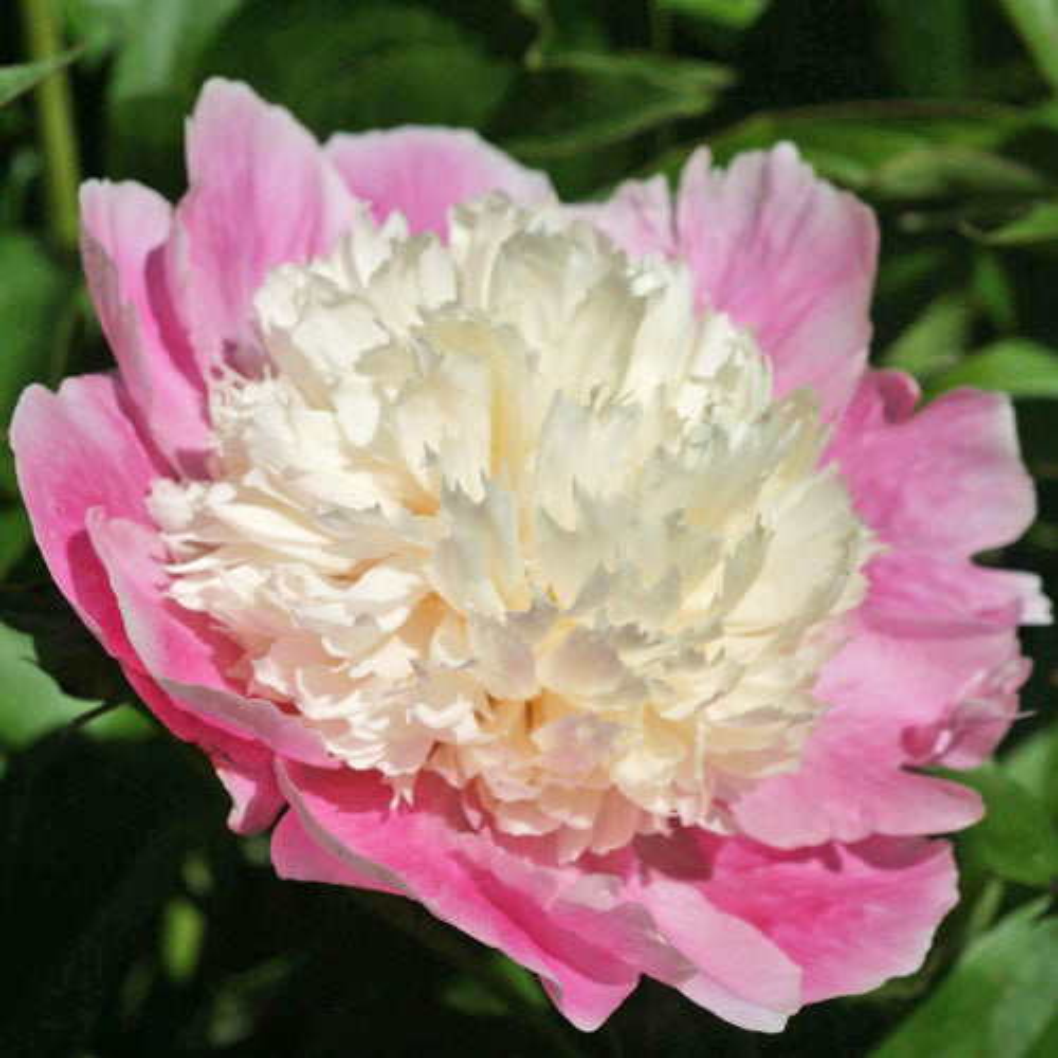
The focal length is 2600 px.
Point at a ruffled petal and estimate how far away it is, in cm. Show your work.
Position in the image: (246, 212)
Opposite edges: (208, 369), (271, 106)
Apparent size = √((271 − 208)² + (369 − 106)²) = 270 px
Real size ≈ 4.4 cm
Depth = focal length × real size / apparent size = 2600 × 4.4 / 270 = 42.4 cm
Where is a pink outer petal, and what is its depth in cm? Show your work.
Position in the image: (532, 902)
Opposite edges: (282, 788), (794, 1004)
Apparent size = √((794 − 282)² + (1004 − 788)²) = 556 px
Real size ≈ 8.0 cm
Depth = focal length × real size / apparent size = 2600 × 8.0 / 556 = 37.4 cm
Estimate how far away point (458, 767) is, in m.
0.388
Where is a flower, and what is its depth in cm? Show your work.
Position in the image: (546, 546)
Opposite edges: (89, 250), (961, 826)
Apparent size = √((961 − 89)² + (826 − 250)²) = 1045 px
Real size ≈ 15.9 cm
Depth = focal length × real size / apparent size = 2600 × 15.9 / 1045 = 39.6 cm
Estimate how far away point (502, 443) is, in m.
0.399
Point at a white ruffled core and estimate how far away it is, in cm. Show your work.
Position in the image: (519, 525)
Opposite edges: (221, 373), (817, 709)
Apparent size = √((817 − 221)² + (709 − 373)²) = 684 px
Real size ≈ 10.3 cm
Depth = focal length × real size / apparent size = 2600 × 10.3 / 684 = 39.2 cm
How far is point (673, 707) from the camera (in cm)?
39.0
